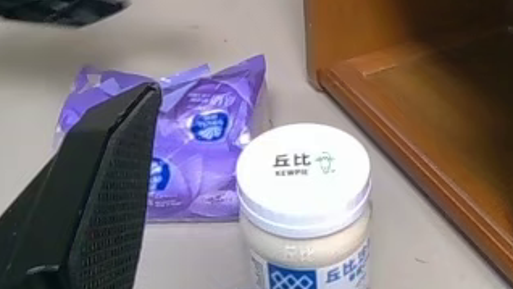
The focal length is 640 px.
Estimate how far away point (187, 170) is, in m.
0.313
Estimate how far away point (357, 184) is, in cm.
23.0
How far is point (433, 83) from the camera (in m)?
0.381
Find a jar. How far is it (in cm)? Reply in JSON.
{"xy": [304, 173], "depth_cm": 23.6}
